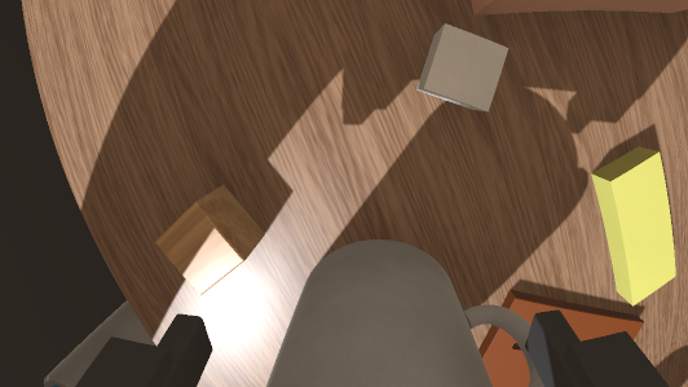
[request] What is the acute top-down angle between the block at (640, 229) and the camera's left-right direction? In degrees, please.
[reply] 63°
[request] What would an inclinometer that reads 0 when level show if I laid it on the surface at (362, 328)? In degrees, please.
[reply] 90°
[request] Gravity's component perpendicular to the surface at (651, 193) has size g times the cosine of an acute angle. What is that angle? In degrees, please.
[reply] 0°
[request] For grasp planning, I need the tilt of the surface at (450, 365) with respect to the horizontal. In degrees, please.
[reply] 90°
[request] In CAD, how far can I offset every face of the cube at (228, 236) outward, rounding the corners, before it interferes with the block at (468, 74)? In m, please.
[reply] 0.11 m
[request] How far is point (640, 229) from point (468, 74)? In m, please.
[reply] 0.13 m
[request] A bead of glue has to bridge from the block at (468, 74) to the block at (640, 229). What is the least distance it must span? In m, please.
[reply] 0.08 m
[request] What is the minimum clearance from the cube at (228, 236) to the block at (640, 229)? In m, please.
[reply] 0.18 m
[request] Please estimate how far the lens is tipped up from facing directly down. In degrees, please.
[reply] 16°
